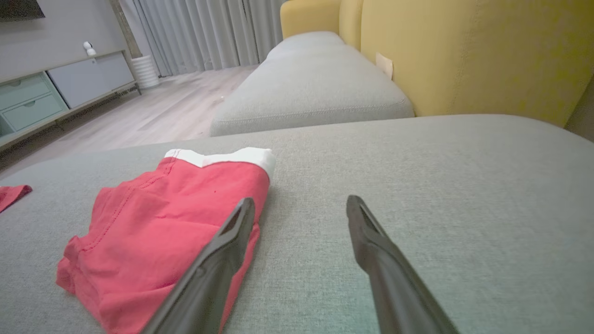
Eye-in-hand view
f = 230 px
<question>Compared to the yellow backrest at pixel 464,55, how much farther from the lens is the cabinet at pixel 56,88 (cm)?</question>
<answer>131.5cm</answer>
<question>Please report the distance between the lens and point 163,43. Answer in cm.</question>
<answer>333.2cm</answer>
<question>What is the true 3D distance from the cabinet at pixel 56,88 to point 302,175 (cm)?</question>
<answer>258.4cm</answer>
<question>Distance of point 321,39 from the lens (cm)?</question>
<answer>171.6cm</answer>
<question>For the log: distance between point 224,166 and the yellow backrest at pixel 464,55 (cm)?</question>
<answer>51.3cm</answer>
<question>Depth to point 267,317, please. Answer in cm.</question>
<answer>15.0cm</answer>
